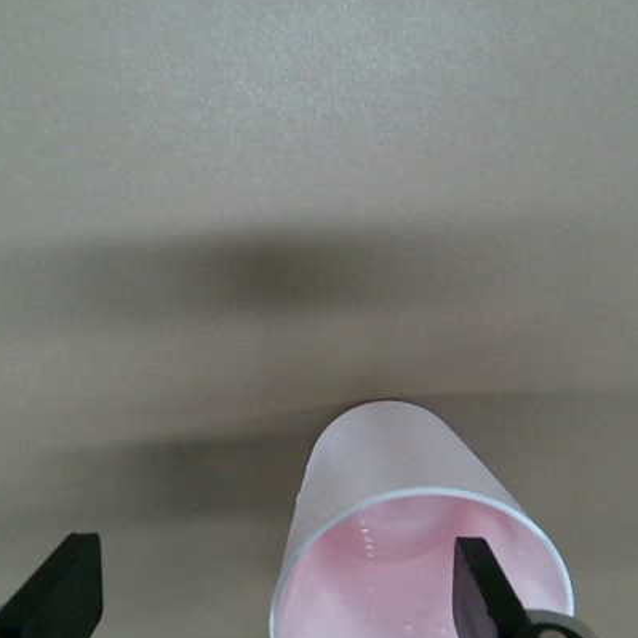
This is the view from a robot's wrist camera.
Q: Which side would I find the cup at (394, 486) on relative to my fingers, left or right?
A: right
